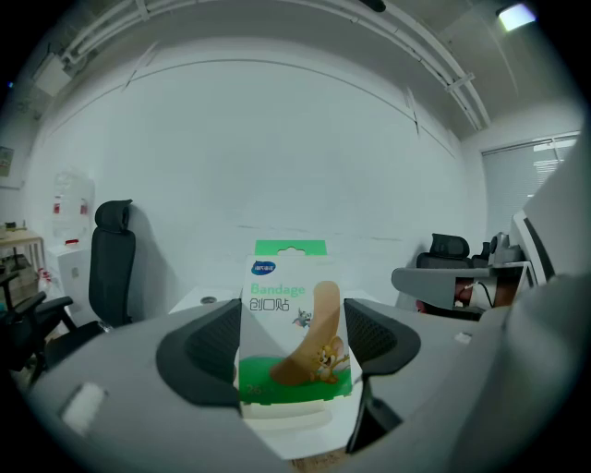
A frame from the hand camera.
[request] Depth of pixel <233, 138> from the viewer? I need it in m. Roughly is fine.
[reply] Approximately 0.57 m
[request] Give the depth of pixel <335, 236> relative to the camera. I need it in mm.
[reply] Approximately 716 mm
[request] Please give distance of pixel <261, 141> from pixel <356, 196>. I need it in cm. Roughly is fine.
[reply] Approximately 58 cm
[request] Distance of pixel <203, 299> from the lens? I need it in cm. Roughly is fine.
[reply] Approximately 48 cm
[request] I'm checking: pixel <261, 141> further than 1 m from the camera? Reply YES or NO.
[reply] NO
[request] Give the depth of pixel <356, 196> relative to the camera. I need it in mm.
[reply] Approximately 727 mm
